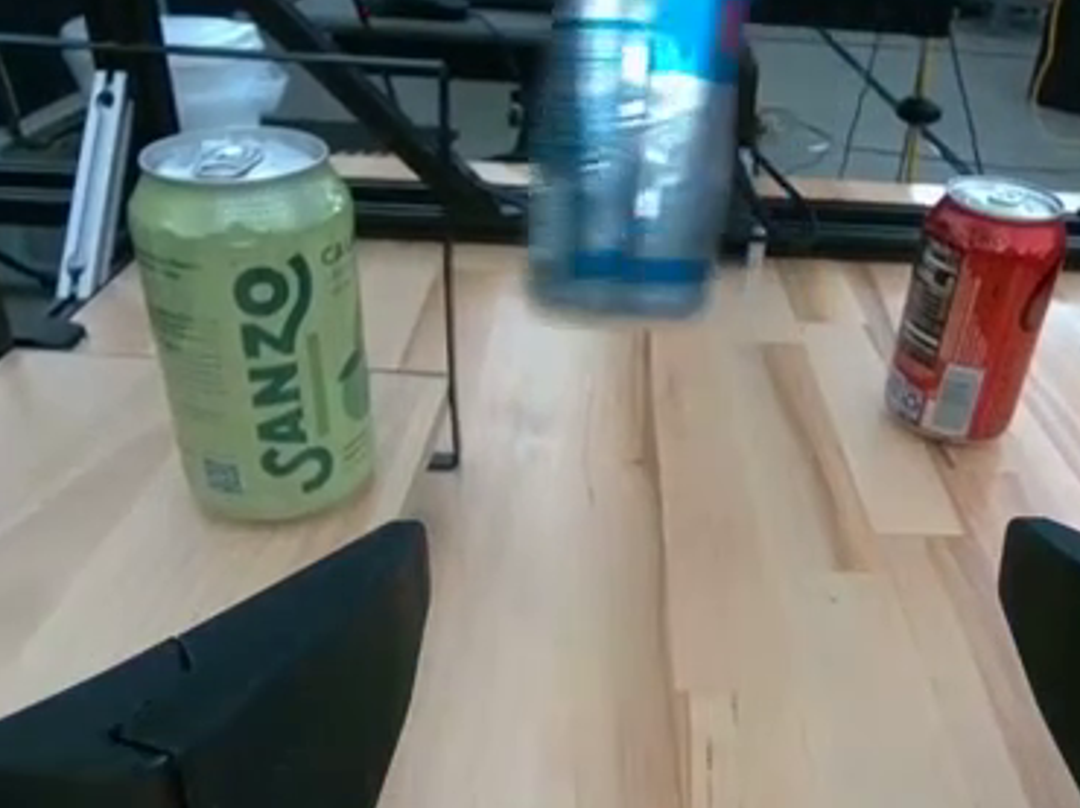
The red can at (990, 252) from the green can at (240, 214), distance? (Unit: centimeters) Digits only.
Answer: 31.3
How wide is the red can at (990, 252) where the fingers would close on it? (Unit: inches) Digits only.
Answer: 2.4
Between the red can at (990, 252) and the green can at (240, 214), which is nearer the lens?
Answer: green can
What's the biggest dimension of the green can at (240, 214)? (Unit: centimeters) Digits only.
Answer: 12.8
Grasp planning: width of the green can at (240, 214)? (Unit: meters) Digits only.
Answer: 0.062
